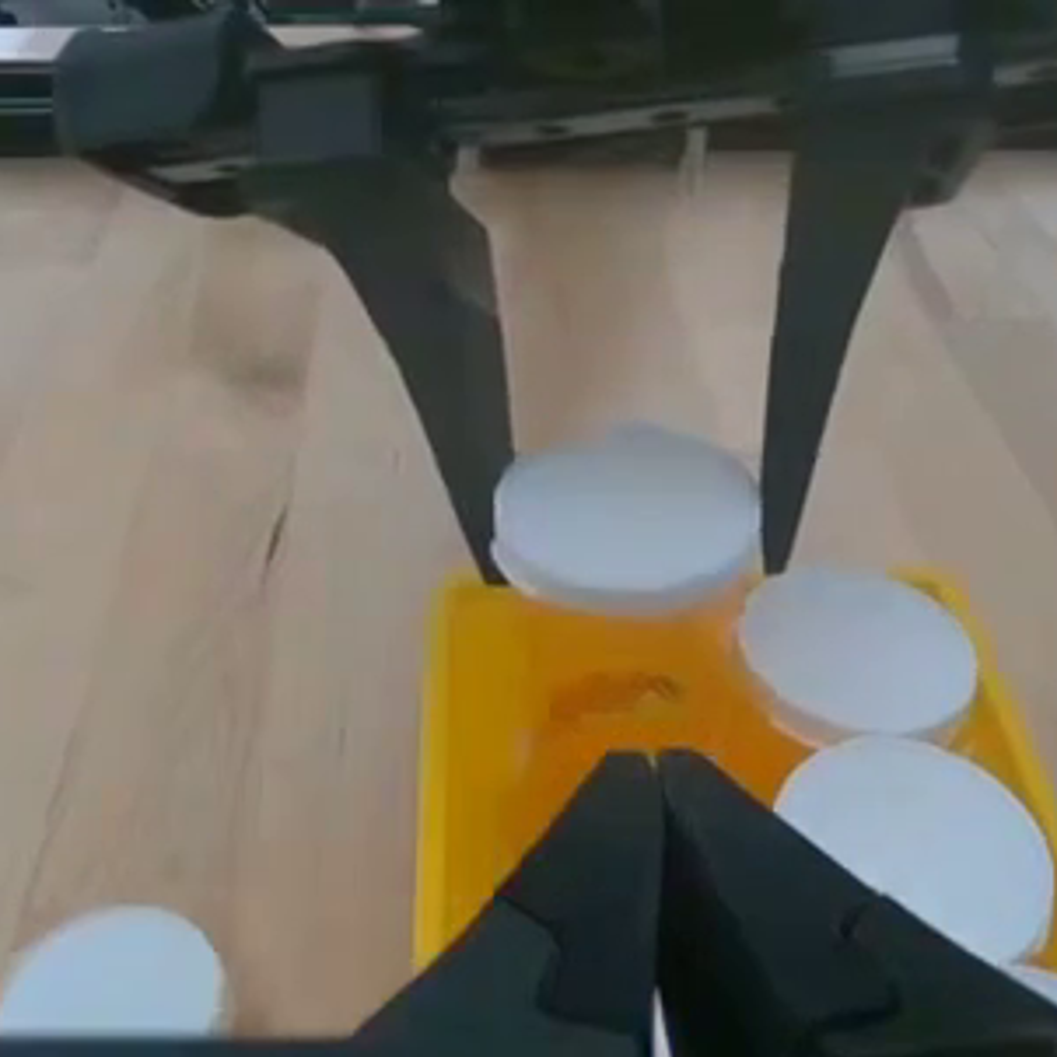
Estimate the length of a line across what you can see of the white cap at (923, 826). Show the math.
True size ≈ 4.2 cm
Opposite edges: (816, 756), (1050, 909)
Apparent size = √((1050 - 816)² + (909 - 756)²) = 280 px
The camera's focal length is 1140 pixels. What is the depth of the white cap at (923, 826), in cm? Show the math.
Depth = focal length × true size / apparent size = 1140 × 4.2 / 280 = 17.1 cm
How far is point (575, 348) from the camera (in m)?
0.42
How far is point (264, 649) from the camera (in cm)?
30.2
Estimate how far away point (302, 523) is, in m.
0.34
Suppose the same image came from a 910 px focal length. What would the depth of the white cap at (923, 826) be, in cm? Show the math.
Depth = focal length × true size / apparent size = 910 × 4.2 / 280 = 13.7 cm
